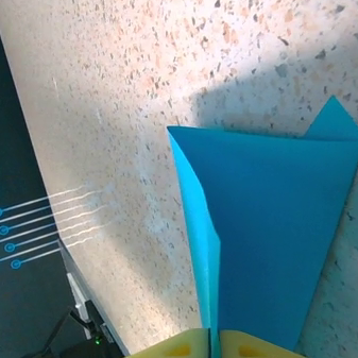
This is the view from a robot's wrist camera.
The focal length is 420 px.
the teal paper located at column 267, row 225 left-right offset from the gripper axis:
1.4 cm to the right
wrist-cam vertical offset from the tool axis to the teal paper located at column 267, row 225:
1.7 cm up
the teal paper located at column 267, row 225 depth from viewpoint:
10.9 cm
